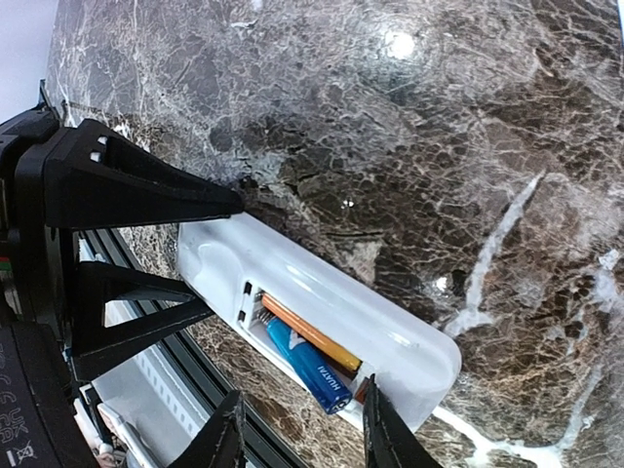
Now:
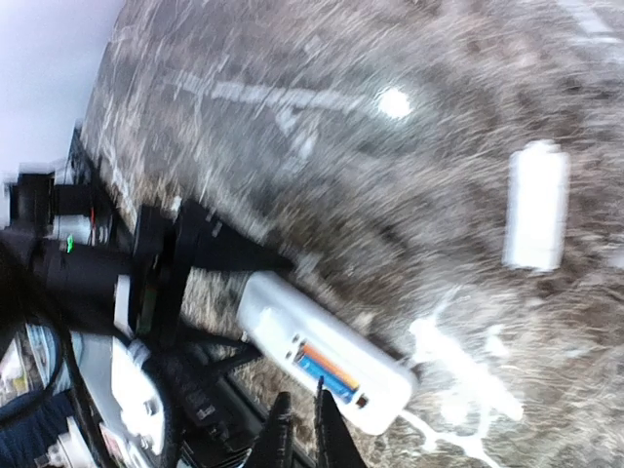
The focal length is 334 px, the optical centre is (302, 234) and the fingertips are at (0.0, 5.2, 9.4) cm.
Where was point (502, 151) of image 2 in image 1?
out of view
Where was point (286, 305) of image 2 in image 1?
[232, 237]
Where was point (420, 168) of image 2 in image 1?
out of view
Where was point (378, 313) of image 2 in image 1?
[389, 241]
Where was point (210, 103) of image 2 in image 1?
out of view
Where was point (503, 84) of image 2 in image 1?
out of view
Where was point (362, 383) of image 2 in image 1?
[365, 360]
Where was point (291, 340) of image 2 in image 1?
[241, 292]
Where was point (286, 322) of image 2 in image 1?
[229, 263]
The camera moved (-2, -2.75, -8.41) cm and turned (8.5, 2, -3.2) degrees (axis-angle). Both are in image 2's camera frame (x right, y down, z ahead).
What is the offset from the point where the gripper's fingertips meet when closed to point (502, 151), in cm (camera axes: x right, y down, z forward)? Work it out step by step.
Same point in image 1: out of view, so can't triangulate
Depth by eye ≈ 14.2 cm
Right of the camera ≈ 9.9 cm
Down from the camera ≈ -4.1 cm
From the fingertips = (right, down, depth) - fingertips = (9.9, -4.1, 14.2) - (0.0, 5.2, 9.4) = (9.9, -9.3, 4.8) cm
If I closed now, would that point be between the fingertips? no
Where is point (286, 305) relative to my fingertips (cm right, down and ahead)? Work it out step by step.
Same point in image 1: (232, 237)
Lens distortion: small
Without the rotation = (232, 237) rotated by (-8.5, -2, 3.2) degrees = (217, 283)
Disparity in x = 217 - 286 = -69 px
Pixels from centre = 217 - 302 = -85 px
Depth = (focal length * move right - pixels from centre * move ahead) / disparity = (334 * (-2) - (-85) * (-8.41)) / (-69) = (-668 - 714.85) / (-69) = -1382.85 / (-69) = 20.0 cm
Right of the camera = (x - centre x) * depth / focal length = (286 - 302) * 20.0 / 334 = -1.0 cm
Down from the camera = (y - centre y) * depth / focal length = (305 - 234) * 20.0 / 334 = 4.3 cm
From the fingertips = (right, down, depth) - fingertips = (-1.0, 4.3, 20.0) - (0.0, 5.2, 9.4) = (-1.0, -0.9, 10.6) cm
If I closed now, would that point be between the fingertips? no
